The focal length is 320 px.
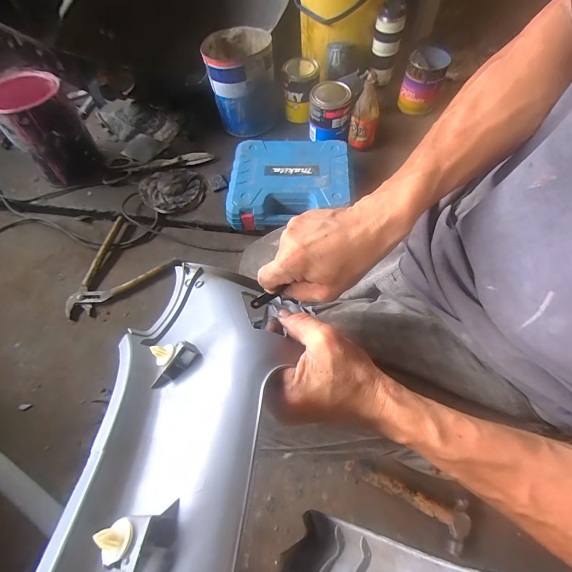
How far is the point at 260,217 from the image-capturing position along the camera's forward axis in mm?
686

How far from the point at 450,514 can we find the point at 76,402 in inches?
25.65

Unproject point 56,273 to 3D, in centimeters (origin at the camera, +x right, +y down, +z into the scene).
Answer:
(-51.2, -2.9, 70.4)

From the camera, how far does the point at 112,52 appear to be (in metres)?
0.988

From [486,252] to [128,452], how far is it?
1.062 ft

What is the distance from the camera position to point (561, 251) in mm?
226

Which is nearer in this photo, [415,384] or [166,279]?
[415,384]

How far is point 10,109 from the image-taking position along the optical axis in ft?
2.179

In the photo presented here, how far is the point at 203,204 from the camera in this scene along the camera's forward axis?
0.781m

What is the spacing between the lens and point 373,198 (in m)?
0.280

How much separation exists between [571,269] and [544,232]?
0.033 m

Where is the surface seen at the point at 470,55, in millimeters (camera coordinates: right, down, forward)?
(582, -726, 994)

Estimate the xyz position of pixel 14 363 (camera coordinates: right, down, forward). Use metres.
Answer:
(-0.530, 0.152, 0.615)

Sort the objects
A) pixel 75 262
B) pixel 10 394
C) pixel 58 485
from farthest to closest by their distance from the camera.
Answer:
pixel 75 262
pixel 10 394
pixel 58 485

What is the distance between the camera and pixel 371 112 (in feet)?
2.485

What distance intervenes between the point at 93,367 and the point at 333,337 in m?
0.565

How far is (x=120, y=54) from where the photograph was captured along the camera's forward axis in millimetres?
1023

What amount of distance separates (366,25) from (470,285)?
0.936 metres

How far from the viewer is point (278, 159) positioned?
0.739 meters

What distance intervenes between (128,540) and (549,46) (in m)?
0.426

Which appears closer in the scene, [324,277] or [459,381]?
[324,277]

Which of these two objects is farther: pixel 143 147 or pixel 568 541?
pixel 143 147

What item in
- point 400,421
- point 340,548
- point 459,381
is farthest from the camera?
point 459,381
